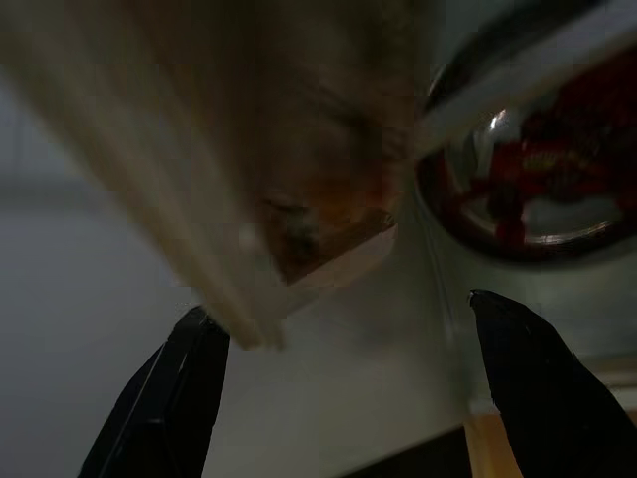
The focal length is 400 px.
Query: Tell me if point (469, 192) is farther away than point (147, 365). Format: JSON
Result: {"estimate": true}
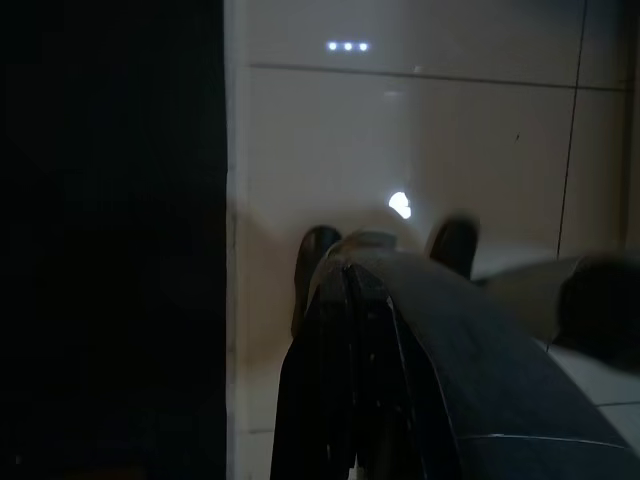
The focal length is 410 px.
Query: Tell me if point (306, 222) is farther away than point (362, 297). Format: JSON
Result: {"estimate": true}
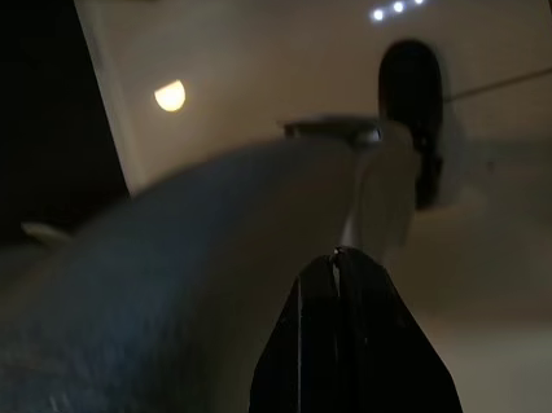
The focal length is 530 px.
Query: Tell me if point (87, 64) is farther away than point (36, 411). Format: JSON
Result: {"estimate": true}
